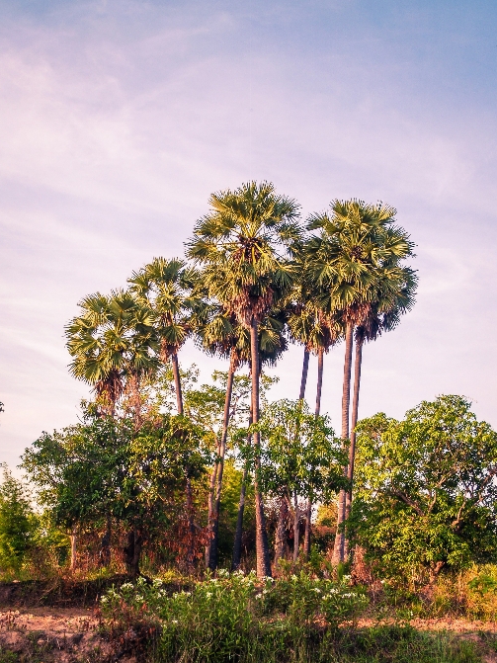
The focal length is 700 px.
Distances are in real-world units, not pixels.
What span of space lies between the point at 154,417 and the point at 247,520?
14923mm

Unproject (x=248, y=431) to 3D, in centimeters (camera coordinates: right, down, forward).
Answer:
(0, 391, 2740)

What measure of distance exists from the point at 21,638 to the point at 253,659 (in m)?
4.05

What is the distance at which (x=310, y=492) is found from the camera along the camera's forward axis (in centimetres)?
2607

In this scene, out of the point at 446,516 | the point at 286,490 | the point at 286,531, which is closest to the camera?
the point at 446,516

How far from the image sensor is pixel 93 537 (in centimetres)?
2373

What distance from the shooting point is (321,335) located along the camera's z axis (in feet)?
124

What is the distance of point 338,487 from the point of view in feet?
86.7

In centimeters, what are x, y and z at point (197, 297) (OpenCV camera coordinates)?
(-279, -182, 3797)

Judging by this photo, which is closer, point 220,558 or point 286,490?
point 286,490

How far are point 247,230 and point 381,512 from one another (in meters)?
14.1

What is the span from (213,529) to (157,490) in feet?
37.4

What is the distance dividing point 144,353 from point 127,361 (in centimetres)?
88

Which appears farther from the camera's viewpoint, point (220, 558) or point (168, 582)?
point (220, 558)

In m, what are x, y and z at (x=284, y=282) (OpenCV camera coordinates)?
(1.56, -2.16, 30.63)

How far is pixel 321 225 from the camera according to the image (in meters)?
35.3

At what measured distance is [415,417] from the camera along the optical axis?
923 inches

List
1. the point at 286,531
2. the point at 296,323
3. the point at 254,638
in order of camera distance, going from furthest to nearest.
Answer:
1. the point at 296,323
2. the point at 286,531
3. the point at 254,638

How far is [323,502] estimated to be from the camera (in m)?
26.6

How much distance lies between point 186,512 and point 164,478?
136 centimetres

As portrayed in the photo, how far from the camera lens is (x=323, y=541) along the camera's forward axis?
1470 inches

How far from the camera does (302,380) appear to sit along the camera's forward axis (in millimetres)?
38777
